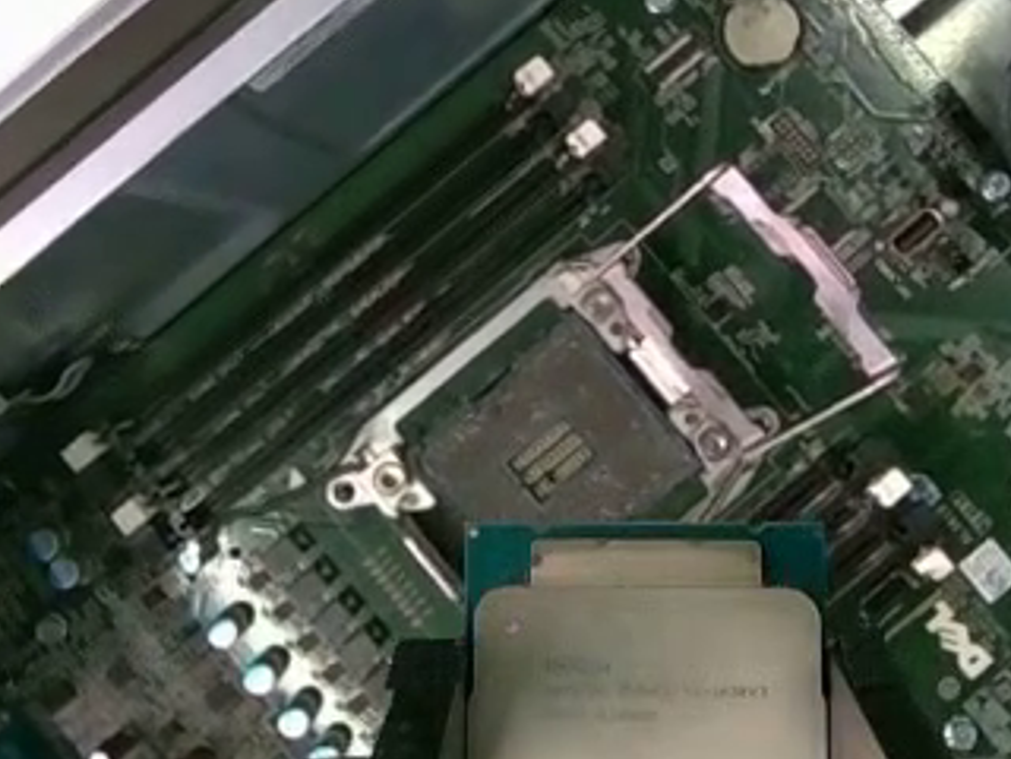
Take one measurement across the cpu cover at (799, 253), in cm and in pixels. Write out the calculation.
Actual size ≈ 6.5 cm
Edge pixels: (730, 169), (893, 367)
Apparent size = √((893 - 730)² + (367 - 169)²) = 256 px
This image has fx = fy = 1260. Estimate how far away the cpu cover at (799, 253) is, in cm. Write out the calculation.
Distance from the camera = focal length × actual size / apparent size = 1260 × 6.5 / 256 = 32.0 cm
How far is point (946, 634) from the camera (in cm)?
32.1
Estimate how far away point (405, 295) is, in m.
0.327
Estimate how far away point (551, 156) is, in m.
0.327
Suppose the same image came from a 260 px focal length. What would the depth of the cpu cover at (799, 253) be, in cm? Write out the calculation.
Distance from the camera = focal length × actual size / apparent size = 260 × 6.5 / 256 = 6.6 cm
